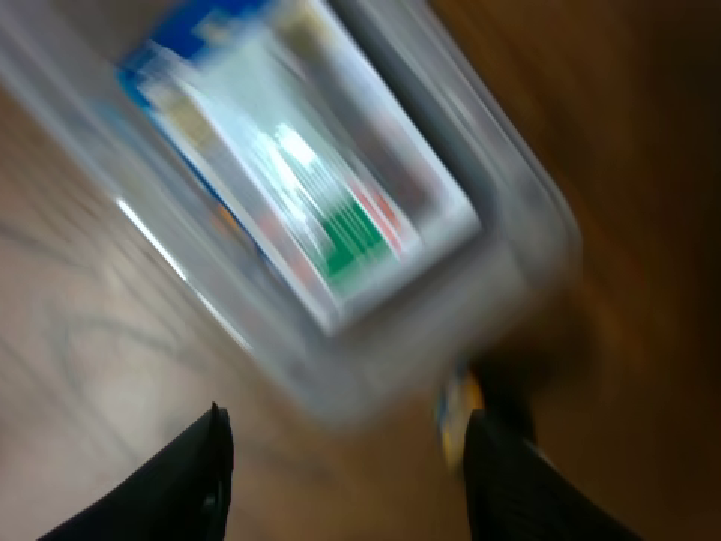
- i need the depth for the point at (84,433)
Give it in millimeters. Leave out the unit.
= 299
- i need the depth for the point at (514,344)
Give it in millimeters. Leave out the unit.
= 300
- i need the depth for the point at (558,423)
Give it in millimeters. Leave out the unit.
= 310
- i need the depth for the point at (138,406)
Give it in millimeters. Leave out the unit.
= 297
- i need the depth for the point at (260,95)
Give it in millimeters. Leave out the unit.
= 212
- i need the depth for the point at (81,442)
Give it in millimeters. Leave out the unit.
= 300
